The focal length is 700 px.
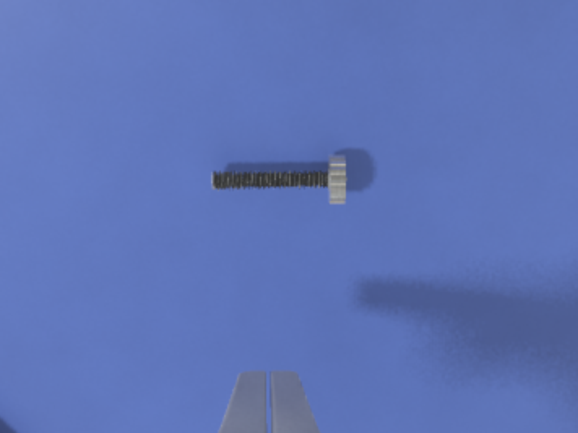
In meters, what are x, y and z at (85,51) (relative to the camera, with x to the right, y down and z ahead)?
(-0.038, -0.030, 0.130)

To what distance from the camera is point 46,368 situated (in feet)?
0.552

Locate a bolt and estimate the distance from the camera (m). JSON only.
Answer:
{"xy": [289, 179], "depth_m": 0.137}

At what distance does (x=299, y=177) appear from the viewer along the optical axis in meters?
0.137

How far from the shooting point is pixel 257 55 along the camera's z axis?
0.131 m

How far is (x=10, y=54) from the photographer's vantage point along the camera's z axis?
130 millimetres

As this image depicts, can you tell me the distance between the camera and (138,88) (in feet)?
0.438

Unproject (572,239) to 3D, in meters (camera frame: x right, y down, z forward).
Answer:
(0.060, 0.005, 0.151)

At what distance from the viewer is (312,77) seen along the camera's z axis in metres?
0.133

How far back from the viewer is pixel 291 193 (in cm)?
14.5

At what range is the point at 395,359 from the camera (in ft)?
0.548
